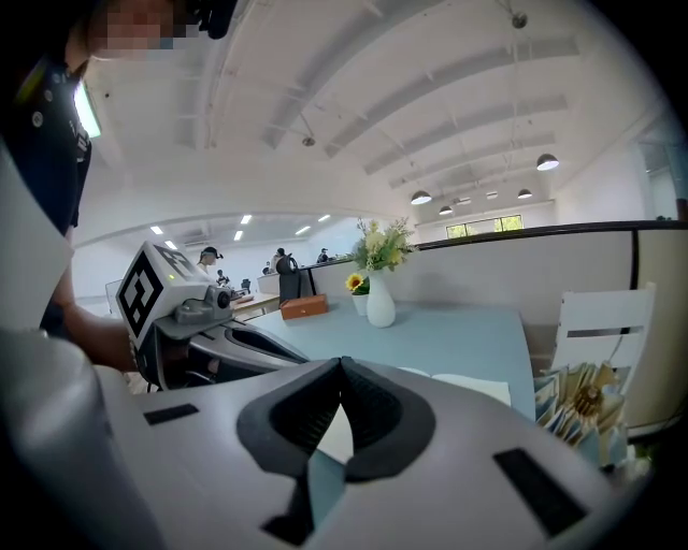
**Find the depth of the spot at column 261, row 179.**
2.55 metres

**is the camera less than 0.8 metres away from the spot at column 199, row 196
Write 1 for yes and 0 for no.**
0

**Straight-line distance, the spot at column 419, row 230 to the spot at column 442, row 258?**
5.70 metres

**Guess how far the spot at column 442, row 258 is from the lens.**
0.60 metres

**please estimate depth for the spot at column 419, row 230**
5.47 metres

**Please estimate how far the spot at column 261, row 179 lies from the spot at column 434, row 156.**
4.30 metres

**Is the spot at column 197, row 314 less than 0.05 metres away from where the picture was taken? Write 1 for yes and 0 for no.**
0

